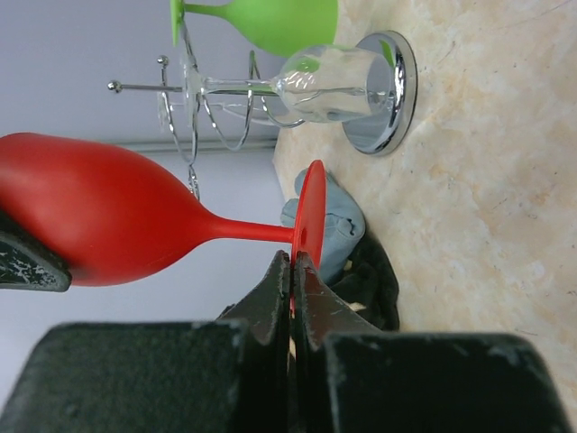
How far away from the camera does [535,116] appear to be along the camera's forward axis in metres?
0.260

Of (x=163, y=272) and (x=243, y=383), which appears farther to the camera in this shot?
(x=163, y=272)

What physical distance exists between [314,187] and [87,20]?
66.0 cm

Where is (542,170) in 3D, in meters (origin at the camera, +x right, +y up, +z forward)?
(0.186, 0.034, 0.260)

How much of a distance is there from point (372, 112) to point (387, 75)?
0.129ft

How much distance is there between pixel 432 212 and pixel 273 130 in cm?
61.4

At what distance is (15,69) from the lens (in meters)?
0.639

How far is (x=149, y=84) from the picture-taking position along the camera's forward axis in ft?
2.384

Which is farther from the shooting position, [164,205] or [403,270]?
[403,270]

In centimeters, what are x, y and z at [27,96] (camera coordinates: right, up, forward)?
(-52.2, 23.6, 68.5)

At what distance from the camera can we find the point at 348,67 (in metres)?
0.302

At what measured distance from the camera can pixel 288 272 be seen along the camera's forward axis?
0.400ft

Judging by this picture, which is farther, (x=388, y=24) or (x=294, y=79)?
(x=388, y=24)

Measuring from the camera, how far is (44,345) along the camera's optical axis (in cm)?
3.4

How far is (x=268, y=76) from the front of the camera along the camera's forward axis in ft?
2.517

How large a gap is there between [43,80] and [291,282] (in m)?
0.781

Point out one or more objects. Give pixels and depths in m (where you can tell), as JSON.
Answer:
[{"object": "clear glass", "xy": [329, 81]}, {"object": "wine glass rack", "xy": [388, 90]}, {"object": "red wine glass", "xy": [99, 212]}, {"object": "grey cloth", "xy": [338, 225], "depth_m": 0.497}, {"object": "green glass", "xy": [270, 18]}]

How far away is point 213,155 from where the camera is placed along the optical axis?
35.52 inches
